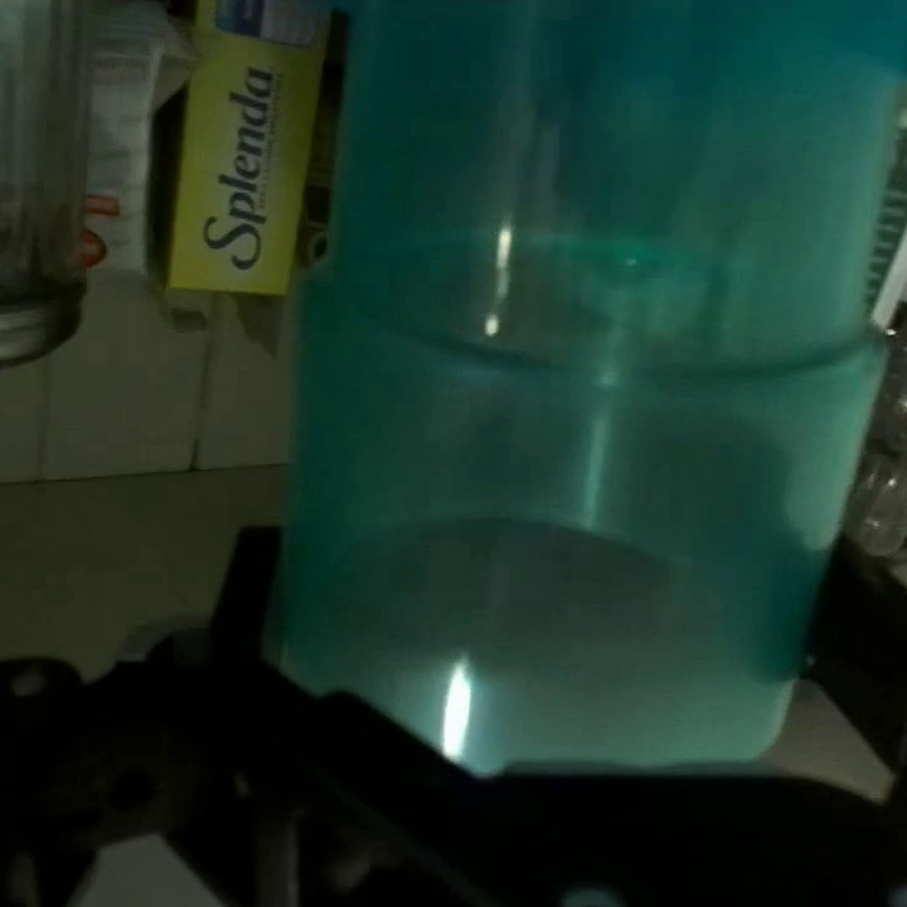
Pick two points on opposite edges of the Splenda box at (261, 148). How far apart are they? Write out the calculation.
Real size ≈ 4.8 cm
Edges: (182, 139), (310, 155)
Size in pixels = √((310 - 182)² + (155 - 139)²) = 129 px
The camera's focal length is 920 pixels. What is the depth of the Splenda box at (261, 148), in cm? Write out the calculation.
Distance from the camera = focal length × real size / size in pixels = 920 × 4.8 / 129 = 34.2 cm
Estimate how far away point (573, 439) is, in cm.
12.5
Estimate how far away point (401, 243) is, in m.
0.130
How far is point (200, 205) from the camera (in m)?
0.326
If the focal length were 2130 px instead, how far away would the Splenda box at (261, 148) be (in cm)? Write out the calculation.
Distance from the camera = focal length × real size / size in pixels = 2130 × 4.8 / 129 = 79.3 cm
